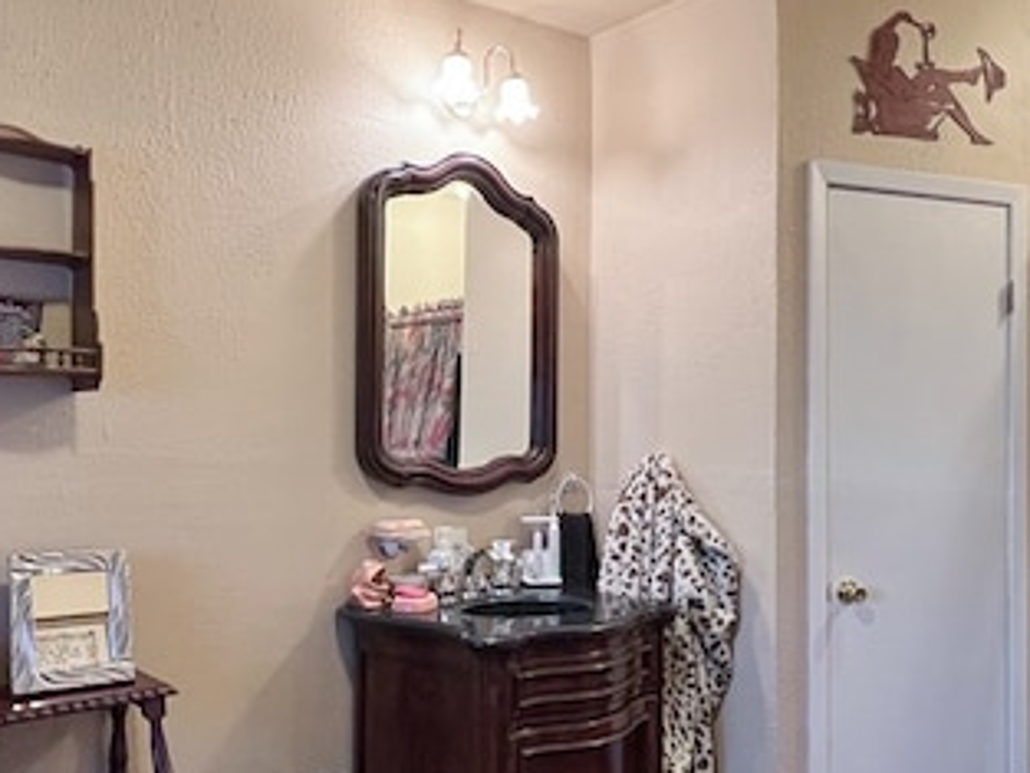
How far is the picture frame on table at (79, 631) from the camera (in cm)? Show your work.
Endpoints: (73, 549), (73, 690)
Physical span ~ 27.2 cm
Span in the image = 690 - 549 = 141 px
Focal length ~ 980 px
Depth = focal length * physical span / span in the image = 980 * 27.2 / 141 = 189.0 cm
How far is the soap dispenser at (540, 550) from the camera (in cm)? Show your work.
Endpoints: (539, 514), (541, 587)
Physical span ~ 20.1 cm
Span in the image = sqrt((541 - 539)**2 + (587 - 514)**2) = 73 px
Depth = focal length * physical span / span in the image = 980 * 20.1 / 73 = 269.8 cm
